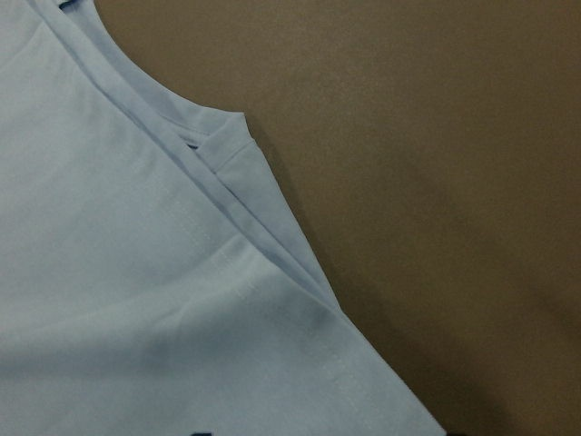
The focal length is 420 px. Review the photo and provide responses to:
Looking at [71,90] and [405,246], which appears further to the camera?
[71,90]

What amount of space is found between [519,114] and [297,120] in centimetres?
10.7

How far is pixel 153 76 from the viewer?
0.827ft

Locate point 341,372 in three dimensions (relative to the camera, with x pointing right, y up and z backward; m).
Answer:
(0.021, -0.066, -0.178)

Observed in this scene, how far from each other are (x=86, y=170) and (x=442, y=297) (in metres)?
0.201

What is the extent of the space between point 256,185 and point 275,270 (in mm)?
45

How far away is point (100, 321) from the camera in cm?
20.9

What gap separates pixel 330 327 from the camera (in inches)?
7.27

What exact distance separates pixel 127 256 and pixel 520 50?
0.730 feet

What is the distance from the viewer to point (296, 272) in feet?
0.642

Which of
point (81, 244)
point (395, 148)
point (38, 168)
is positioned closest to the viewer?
point (395, 148)

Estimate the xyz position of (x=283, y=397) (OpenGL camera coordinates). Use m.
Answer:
(-0.003, -0.078, -0.180)

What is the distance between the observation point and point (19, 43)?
0.287 m

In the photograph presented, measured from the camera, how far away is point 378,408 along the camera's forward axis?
0.171 metres

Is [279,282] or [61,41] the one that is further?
[61,41]

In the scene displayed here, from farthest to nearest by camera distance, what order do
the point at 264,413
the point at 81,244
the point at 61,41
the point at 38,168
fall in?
1. the point at 61,41
2. the point at 38,168
3. the point at 81,244
4. the point at 264,413

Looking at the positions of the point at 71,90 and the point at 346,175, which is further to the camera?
the point at 71,90

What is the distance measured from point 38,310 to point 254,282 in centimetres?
11.8

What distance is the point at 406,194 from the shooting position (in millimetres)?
196

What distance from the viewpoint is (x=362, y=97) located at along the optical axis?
0.710ft

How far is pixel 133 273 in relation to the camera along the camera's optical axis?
0.214 m

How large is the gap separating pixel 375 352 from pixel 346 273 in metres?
0.036

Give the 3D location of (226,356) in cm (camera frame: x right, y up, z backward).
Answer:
(-3.0, -6.4, -19.1)
